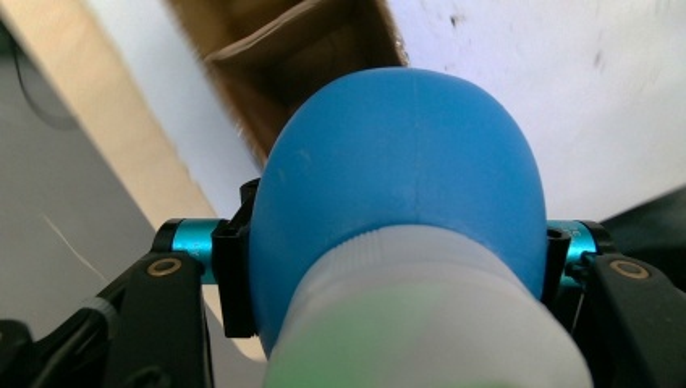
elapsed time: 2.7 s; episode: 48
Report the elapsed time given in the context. 2.7 s
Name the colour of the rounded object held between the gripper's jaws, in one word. Blue
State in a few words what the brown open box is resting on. A whitish tabletop
From the camera's point of view, is the surface at (432, 167) or the surface at (300, 97) farther away? surface at (300, 97)
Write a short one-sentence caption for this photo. A robot gripper holds a blue object with a whitish, translucent end above a pale surface and a brown box.
